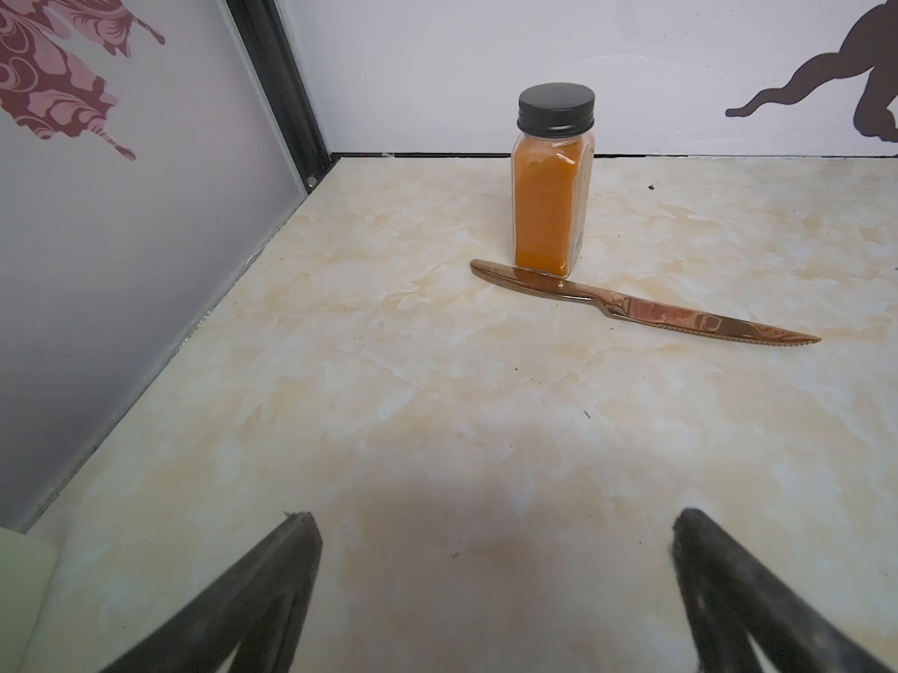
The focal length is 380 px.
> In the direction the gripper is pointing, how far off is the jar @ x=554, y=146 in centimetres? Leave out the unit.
16.6
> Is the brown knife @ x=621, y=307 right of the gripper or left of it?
right
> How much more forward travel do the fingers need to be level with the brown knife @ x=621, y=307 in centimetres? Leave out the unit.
15.9
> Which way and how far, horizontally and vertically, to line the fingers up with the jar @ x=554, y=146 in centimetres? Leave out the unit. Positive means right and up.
[+3.8, +7.4]
